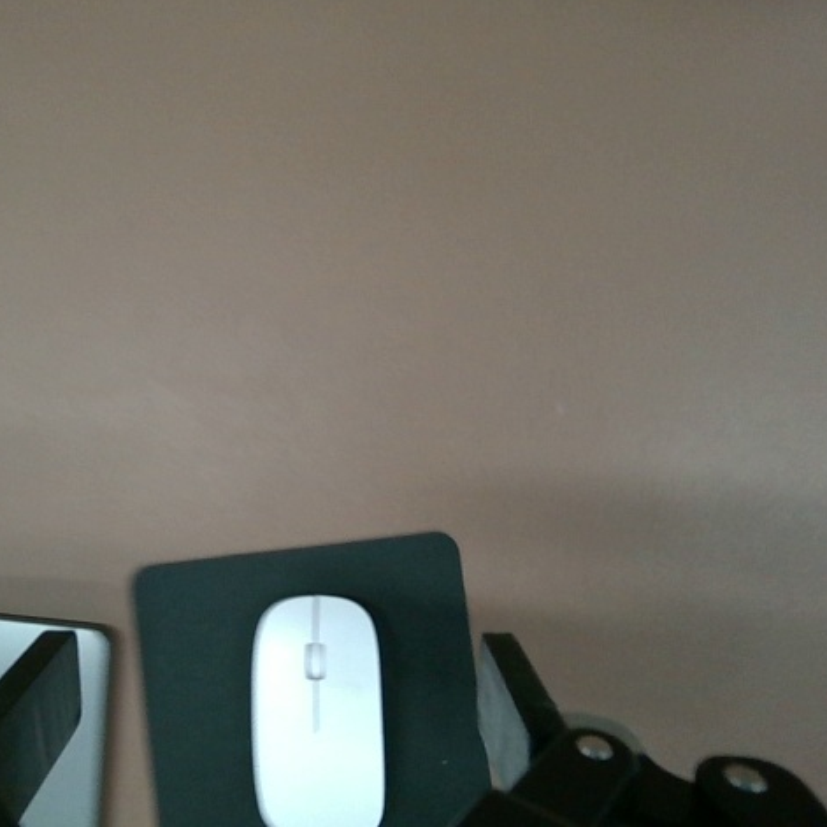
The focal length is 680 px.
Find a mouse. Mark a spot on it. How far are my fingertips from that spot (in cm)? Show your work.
Where the fingertips would meet: at (278, 670), depth ≈ 16.4 cm
Mouse: at (318, 668), depth ≈ 30.3 cm
Forward = object depth - fingertip depth = 30.3 - 16.4 = 13.9 cm
Right of the fingertips ≈ 0.9 cm
Down from the fingertips ≈ 5.1 cm
Distance = √(forward² + right² + down²) = √(13.9² + 0.9² + 5.1²) = 14.8 cm
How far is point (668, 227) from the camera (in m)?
0.320
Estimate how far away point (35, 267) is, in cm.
35.4
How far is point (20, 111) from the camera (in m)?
0.361
